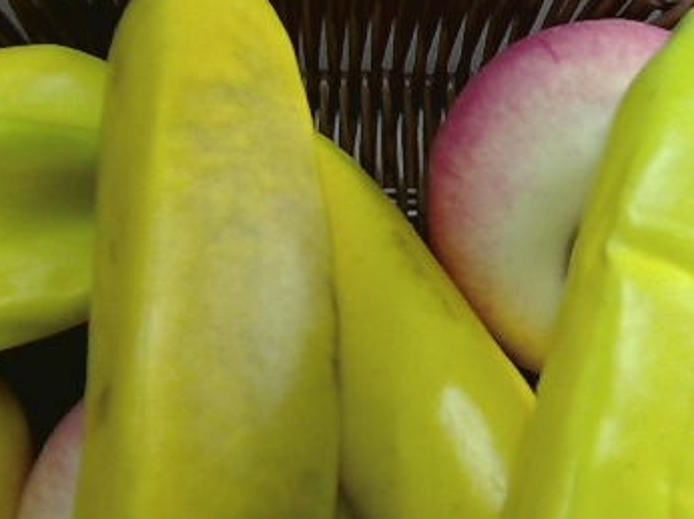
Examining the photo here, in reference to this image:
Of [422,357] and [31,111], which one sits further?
[31,111]

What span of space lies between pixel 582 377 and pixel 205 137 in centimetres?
7.8

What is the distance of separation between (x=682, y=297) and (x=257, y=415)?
0.229 feet

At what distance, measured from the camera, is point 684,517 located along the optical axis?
0.422 feet

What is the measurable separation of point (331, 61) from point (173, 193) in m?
0.093

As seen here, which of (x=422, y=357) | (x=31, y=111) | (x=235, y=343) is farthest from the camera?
(x=31, y=111)

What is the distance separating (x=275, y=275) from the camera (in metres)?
0.161

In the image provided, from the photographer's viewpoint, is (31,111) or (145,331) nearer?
(145,331)

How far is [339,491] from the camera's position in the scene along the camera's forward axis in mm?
183

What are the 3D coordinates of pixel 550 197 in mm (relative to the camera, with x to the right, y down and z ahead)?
(40, -12, 178)

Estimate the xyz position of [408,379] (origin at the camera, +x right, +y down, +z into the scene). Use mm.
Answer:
(11, 22, 173)

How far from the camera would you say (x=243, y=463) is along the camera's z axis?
15.1cm

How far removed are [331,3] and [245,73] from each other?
61mm

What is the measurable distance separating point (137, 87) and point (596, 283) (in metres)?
0.092

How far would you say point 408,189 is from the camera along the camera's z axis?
0.250 m

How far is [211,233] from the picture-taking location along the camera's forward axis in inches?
6.26

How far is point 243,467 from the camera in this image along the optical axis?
15.1cm

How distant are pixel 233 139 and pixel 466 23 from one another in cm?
9.2

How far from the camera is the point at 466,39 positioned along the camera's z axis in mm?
236

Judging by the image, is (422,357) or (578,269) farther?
(422,357)

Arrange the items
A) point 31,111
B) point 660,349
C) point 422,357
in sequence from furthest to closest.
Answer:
point 31,111 → point 422,357 → point 660,349

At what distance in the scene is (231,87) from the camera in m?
0.172

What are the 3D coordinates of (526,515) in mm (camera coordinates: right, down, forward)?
(27, 38, 139)
